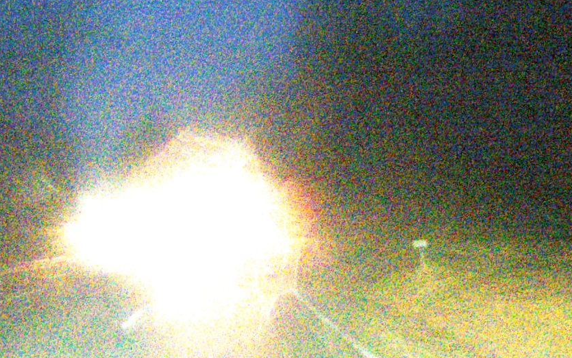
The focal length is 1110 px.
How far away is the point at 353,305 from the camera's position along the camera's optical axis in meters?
21.7

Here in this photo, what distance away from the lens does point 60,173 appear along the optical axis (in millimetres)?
59916

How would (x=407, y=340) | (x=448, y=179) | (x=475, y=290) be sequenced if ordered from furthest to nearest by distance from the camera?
(x=448, y=179)
(x=475, y=290)
(x=407, y=340)

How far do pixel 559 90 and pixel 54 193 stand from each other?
136 feet

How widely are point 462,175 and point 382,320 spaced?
18.4 m

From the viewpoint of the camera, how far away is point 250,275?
34.4 m

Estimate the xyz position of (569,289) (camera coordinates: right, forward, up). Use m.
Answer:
(4.14, 16.23, -1.55)

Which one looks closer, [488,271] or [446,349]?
[446,349]

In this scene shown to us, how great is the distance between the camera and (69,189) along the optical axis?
60175mm

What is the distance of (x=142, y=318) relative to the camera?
20803 mm

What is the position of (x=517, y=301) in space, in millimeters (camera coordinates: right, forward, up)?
(3275, 15722, -1654)

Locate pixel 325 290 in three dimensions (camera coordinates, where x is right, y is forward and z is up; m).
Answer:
(0.94, 26.71, -2.57)

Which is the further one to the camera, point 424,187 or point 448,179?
point 424,187

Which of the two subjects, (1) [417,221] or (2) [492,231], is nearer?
(2) [492,231]

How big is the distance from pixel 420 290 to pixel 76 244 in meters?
30.6

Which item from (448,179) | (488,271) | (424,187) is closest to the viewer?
(488,271)

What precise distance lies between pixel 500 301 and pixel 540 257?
8276mm

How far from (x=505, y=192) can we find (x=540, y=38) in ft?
17.8

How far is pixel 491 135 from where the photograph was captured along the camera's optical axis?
3010 centimetres

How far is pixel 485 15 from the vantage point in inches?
958

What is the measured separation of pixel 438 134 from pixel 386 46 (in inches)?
193

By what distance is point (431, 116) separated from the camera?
129 feet

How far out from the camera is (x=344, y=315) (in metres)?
19.8
